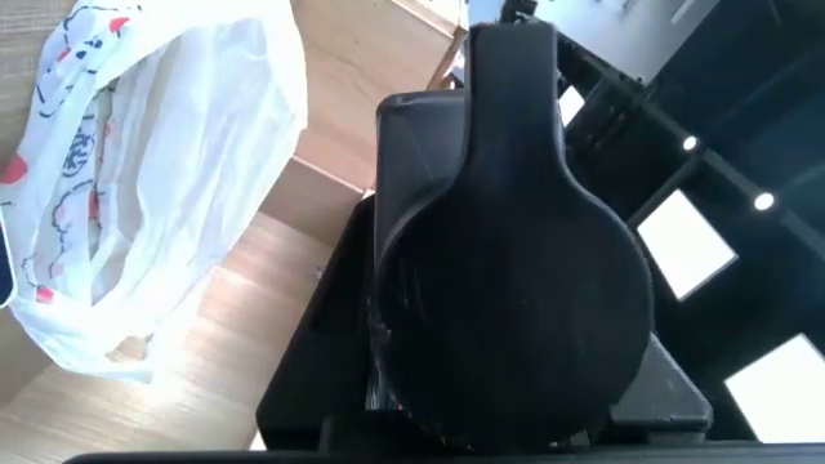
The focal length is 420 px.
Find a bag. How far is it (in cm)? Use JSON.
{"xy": [156, 150], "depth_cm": 41.4}
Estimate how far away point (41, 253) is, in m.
0.36
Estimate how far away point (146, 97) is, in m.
0.38
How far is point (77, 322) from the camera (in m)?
0.38
